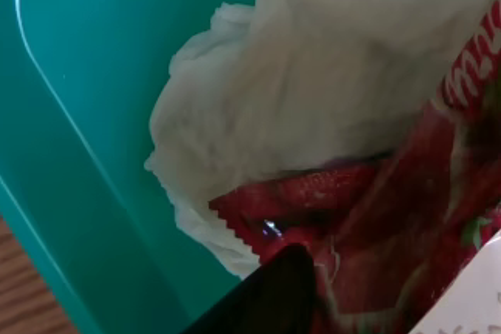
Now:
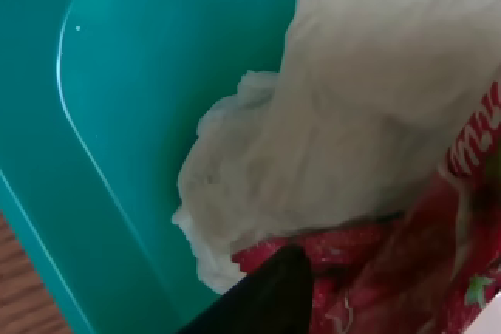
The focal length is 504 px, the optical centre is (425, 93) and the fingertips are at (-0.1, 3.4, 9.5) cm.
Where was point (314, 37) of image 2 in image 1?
out of view
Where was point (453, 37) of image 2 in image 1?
out of view
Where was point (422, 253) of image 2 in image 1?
[413, 193]
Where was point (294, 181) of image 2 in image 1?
[272, 117]
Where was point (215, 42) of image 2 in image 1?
out of view
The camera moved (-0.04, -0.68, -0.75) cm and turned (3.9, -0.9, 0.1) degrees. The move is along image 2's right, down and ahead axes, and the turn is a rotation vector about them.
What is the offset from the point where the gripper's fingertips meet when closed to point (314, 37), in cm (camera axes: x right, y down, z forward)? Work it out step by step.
In image 1: out of view, so can't triangulate
Depth by eye ≈ 9.9 cm
Right of the camera = (x - centre x) * depth / focal length = (314 - 425) * 9.9 / 504 = -2.2 cm
Down from the camera = (y - centre y) * depth / focal length = (37 - 93) * 9.9 / 504 = -1.1 cm
From the fingertips = (right, down, depth) - fingertips = (-2.2, -1.1, 9.9) - (-0.1, 3.4, 9.5) = (-2.1, -4.5, 0.4) cm
Between the fingers? no
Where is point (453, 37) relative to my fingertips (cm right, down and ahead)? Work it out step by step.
In image 1: out of view, so can't triangulate
Depth by eye ≈ 9.5 cm
Right of the camera = (x - centre x) * depth / focal length = (453 - 425) * 9.5 / 504 = 0.5 cm
Down from the camera = (y - centre y) * depth / focal length = (37 - 93) * 9.5 / 504 = -1.1 cm
From the fingertips = (right, down, depth) - fingertips = (0.5, -1.1, 9.5) - (-0.1, 3.4, 9.5) = (0.6, -4.5, 0.0) cm
Between the fingers? no
